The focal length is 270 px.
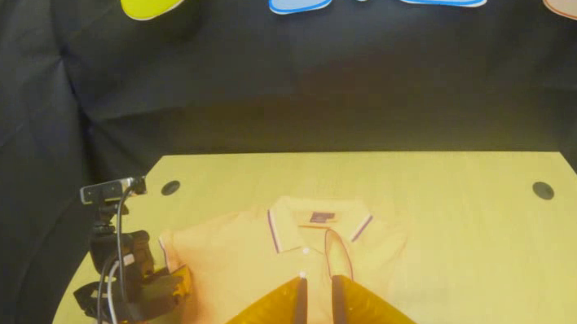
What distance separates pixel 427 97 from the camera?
444 millimetres

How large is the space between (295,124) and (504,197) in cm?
46.8

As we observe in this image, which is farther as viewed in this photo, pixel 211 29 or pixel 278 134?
pixel 278 134

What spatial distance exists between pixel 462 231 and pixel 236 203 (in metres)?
0.437

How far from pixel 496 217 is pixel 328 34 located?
1.542 feet

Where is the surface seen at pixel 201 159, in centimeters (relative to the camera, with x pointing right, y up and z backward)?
(-24.4, 1.2, -73.2)

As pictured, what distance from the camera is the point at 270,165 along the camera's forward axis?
2.063 feet

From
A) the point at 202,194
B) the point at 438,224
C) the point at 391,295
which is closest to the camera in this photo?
the point at 391,295

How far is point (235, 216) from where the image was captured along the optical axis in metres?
0.484

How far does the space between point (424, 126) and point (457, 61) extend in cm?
17.2

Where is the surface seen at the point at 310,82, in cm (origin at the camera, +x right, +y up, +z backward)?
(3.9, 17.2, -48.9)

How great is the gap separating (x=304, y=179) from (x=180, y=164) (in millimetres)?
393

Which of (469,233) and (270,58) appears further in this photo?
(270,58)

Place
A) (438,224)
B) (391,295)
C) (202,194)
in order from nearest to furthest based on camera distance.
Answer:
(391,295) < (438,224) < (202,194)

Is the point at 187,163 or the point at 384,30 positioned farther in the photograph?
the point at 187,163

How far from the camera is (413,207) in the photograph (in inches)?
17.44

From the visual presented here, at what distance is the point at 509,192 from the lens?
40.0 cm

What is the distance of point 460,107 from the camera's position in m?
0.436

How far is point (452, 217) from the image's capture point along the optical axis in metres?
0.399

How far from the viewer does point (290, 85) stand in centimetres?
50.4

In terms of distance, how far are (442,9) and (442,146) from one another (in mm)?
329

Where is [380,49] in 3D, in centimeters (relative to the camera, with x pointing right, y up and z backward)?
(15.0, 22.3, -40.4)

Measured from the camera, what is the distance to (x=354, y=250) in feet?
1.281
